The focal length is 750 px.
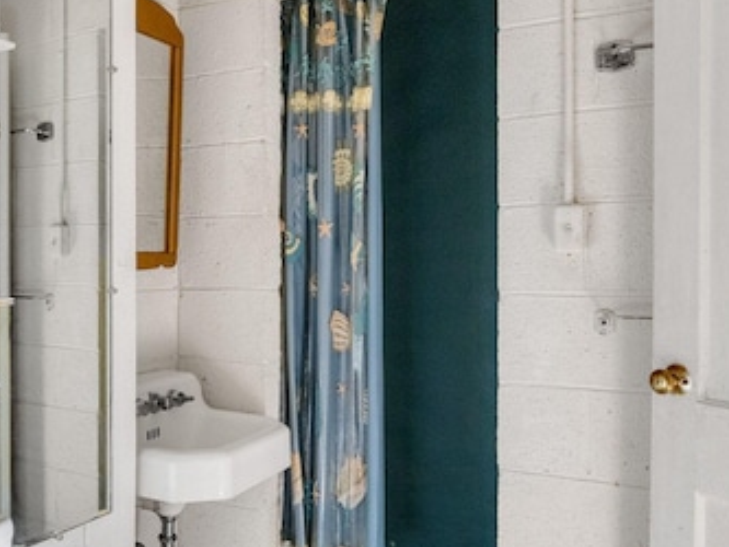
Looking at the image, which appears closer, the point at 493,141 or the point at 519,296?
the point at 519,296

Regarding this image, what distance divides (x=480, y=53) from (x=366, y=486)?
5.14 feet

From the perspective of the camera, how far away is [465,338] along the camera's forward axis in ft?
9.30

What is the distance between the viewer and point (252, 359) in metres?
2.22

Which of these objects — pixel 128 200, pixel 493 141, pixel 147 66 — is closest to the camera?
pixel 128 200

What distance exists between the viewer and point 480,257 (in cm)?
279

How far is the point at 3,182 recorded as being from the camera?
134 centimetres

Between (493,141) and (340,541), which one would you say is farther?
(493,141)

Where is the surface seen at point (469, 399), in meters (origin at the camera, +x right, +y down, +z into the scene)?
(0.37, 0.46, 2.84)

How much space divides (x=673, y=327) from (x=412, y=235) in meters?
1.34

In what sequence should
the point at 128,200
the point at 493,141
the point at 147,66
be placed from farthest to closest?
the point at 493,141
the point at 147,66
the point at 128,200

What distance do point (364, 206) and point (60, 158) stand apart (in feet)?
3.12

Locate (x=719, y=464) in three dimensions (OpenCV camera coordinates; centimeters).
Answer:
(66, 37, 156)

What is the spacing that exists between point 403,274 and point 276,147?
87 cm

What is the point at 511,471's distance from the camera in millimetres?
1967

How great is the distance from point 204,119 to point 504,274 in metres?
1.00

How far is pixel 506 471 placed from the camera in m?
1.97

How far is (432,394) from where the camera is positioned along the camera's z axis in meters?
2.87

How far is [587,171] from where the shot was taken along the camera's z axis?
74.0 inches

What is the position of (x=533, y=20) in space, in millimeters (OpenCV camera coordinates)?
(400, -619, 1931)

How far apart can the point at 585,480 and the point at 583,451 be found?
2.6 inches

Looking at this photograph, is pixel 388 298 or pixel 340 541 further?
pixel 388 298

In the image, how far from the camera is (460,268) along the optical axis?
112 inches
